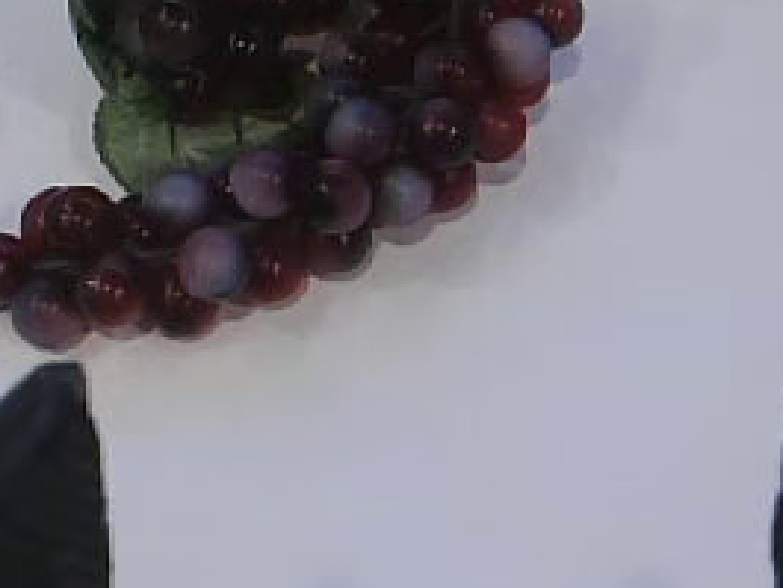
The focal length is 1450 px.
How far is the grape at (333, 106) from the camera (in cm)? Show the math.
Real span ≈ 12.8 cm
Endpoints: (79, 40), (524, 157)
Apparent span = √((524 - 79)² + (157 - 40)²) = 460 px
Depth = focal length × real span / apparent span = 1450 × 12.8 / 460 = 40.3 cm
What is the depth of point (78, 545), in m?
0.108
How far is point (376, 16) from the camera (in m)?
0.404
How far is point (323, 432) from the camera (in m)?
0.357
